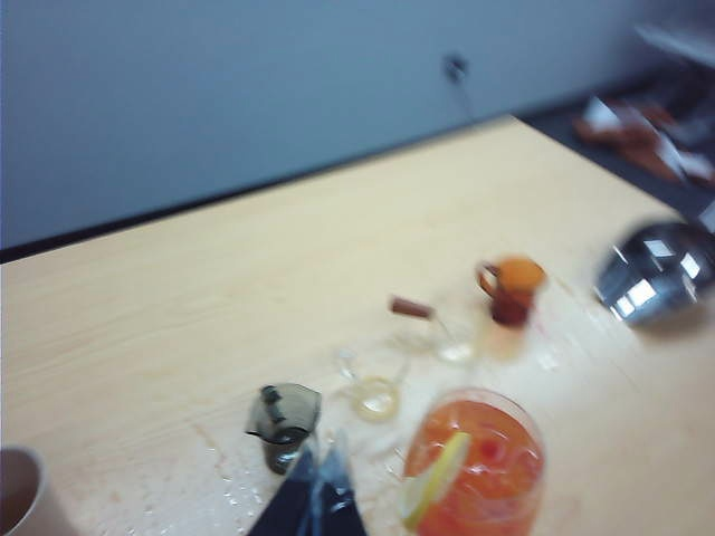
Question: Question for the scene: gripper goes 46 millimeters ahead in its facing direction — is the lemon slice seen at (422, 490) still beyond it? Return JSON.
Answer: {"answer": true}

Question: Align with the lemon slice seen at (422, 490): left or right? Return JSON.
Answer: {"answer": "right"}

